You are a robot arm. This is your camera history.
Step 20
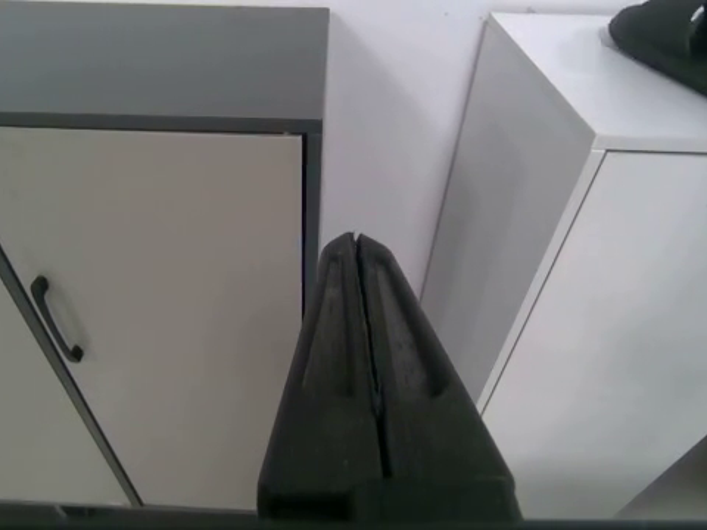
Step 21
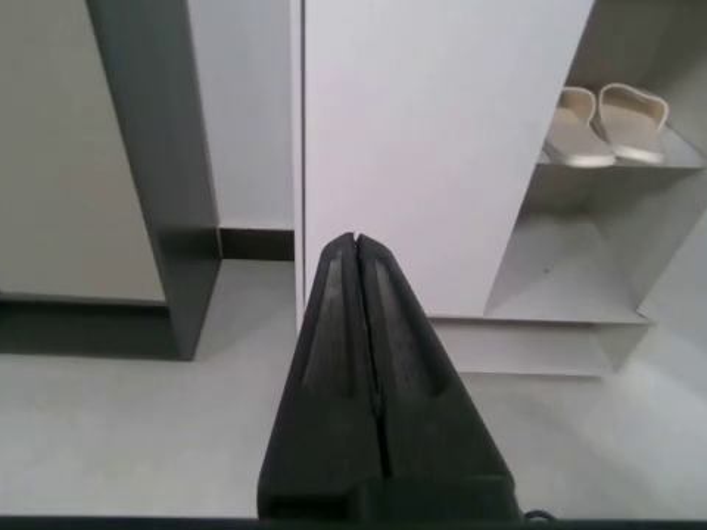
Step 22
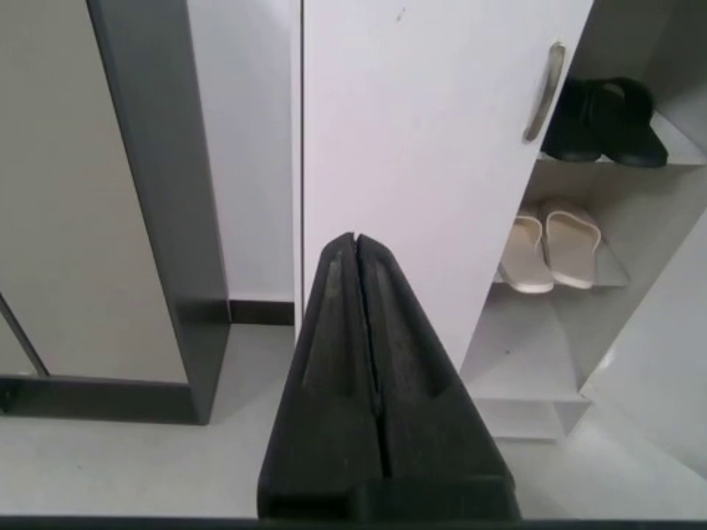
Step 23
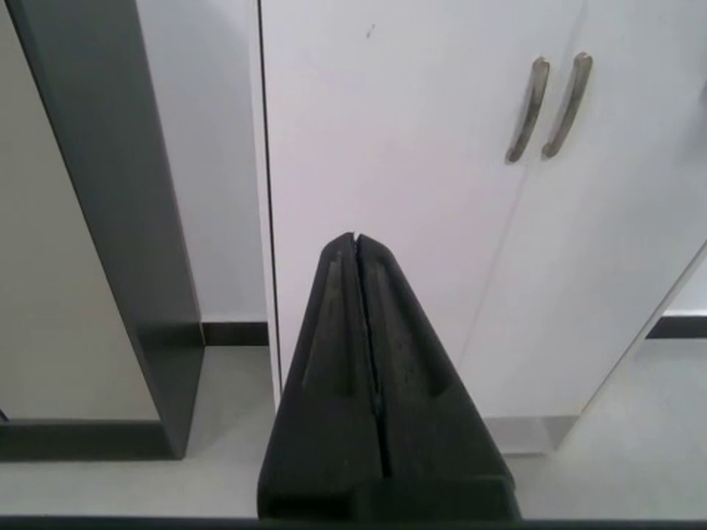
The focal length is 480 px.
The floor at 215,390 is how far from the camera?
95.9 cm.

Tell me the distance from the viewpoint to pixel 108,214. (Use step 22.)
55.5 cm.

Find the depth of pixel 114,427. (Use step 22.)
89.5 cm.

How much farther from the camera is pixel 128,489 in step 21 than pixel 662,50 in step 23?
21.9 cm.

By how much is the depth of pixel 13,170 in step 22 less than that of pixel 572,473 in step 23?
38.9 cm.

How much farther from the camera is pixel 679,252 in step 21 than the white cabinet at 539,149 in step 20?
26.0 cm.

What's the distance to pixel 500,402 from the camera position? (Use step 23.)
77.8 cm.

